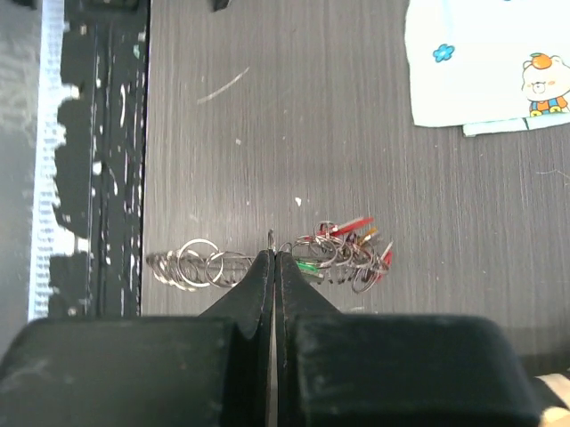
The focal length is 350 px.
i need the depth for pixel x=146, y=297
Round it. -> 42 cm
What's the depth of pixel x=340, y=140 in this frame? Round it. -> 45 cm
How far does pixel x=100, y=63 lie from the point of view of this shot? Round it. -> 43 cm
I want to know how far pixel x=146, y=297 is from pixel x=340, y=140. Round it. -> 31 cm
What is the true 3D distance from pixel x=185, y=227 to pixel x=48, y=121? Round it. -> 21 cm
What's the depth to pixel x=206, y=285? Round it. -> 42 cm
